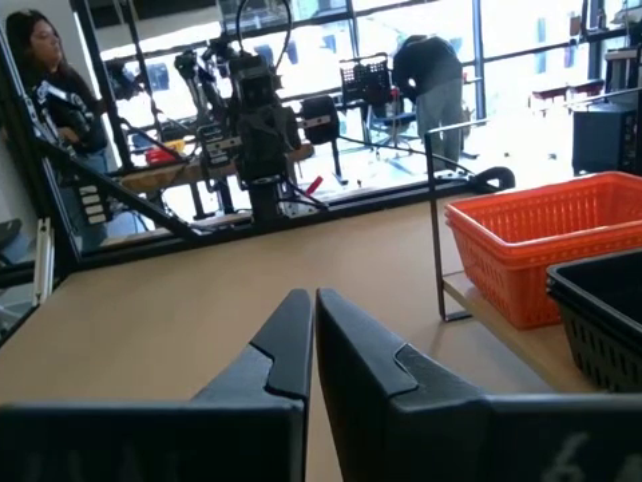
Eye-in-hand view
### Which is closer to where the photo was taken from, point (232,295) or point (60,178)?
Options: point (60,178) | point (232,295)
point (232,295)

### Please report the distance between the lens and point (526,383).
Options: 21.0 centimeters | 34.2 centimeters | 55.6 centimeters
34.2 centimeters

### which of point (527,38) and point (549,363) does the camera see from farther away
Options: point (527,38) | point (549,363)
point (527,38)

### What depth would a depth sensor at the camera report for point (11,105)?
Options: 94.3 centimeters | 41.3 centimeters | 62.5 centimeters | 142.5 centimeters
62.5 centimeters

